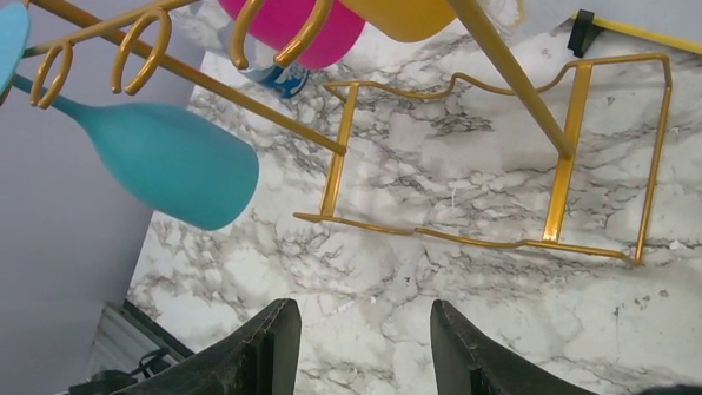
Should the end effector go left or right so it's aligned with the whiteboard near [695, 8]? right
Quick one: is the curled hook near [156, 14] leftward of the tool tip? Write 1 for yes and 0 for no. 1
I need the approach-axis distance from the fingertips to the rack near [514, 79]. approx. 5.8 in
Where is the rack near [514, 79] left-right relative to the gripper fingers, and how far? right 3.1 in
